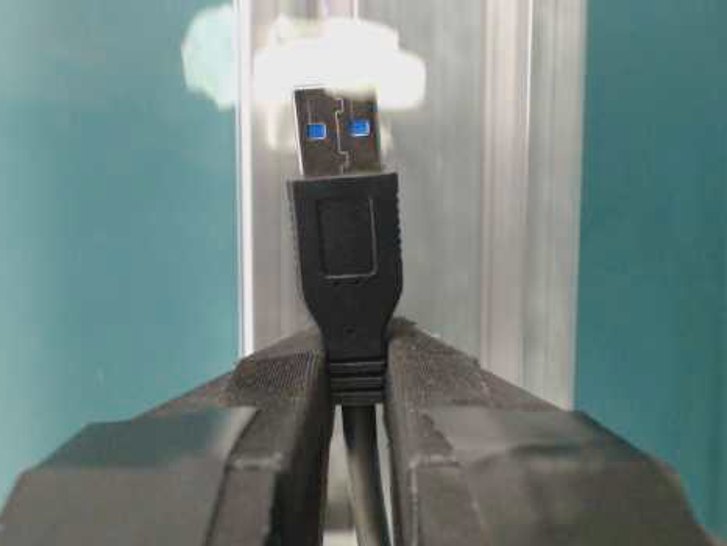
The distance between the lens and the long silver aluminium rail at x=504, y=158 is 185mm.
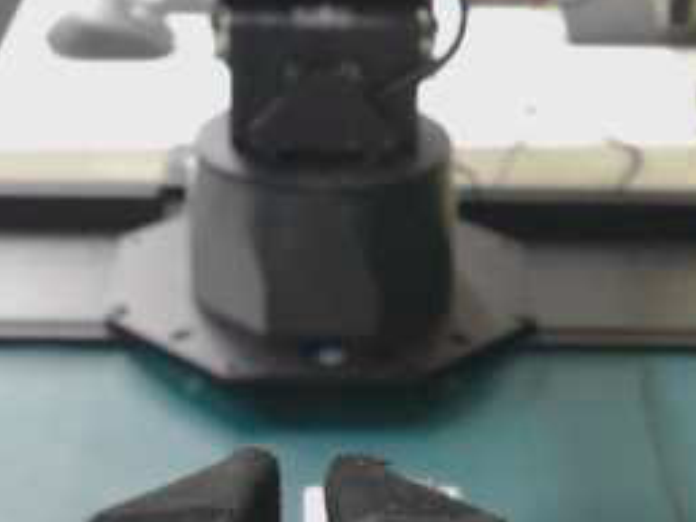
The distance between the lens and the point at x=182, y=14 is 1356mm.
